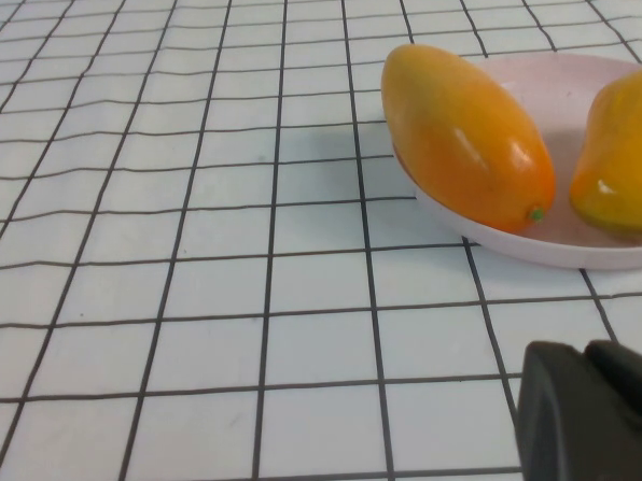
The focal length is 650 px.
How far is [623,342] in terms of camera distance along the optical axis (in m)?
0.260

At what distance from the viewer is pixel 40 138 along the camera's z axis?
1.366 ft

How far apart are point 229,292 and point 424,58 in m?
0.149

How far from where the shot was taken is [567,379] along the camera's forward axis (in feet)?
0.310

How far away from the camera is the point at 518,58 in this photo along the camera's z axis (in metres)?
0.402

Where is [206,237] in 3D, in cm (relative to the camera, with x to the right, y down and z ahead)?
(-5.8, -0.2, 33.1)

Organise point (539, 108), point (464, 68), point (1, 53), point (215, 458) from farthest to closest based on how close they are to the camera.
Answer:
point (1, 53) → point (539, 108) → point (464, 68) → point (215, 458)

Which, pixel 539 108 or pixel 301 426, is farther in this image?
pixel 539 108

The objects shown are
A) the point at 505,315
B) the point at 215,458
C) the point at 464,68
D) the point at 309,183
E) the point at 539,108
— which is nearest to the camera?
the point at 215,458

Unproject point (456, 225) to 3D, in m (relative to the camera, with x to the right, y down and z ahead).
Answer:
(0.063, -0.007, 0.302)

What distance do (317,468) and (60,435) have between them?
0.330ft

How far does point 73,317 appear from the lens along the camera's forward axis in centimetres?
29.7

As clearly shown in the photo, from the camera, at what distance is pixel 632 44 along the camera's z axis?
0.440m

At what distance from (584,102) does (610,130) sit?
11.1cm

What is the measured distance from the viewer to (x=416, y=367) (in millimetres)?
260

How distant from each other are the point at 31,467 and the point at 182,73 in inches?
11.92

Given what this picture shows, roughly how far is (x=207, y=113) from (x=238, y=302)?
0.173m

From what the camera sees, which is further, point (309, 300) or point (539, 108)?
point (539, 108)

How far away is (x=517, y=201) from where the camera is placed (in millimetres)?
278

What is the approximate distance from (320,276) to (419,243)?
0.051 meters

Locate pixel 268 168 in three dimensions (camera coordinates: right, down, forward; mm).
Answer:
(-30, -41, 371)

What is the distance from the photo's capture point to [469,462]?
0.228 meters

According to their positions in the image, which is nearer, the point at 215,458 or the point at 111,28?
the point at 215,458
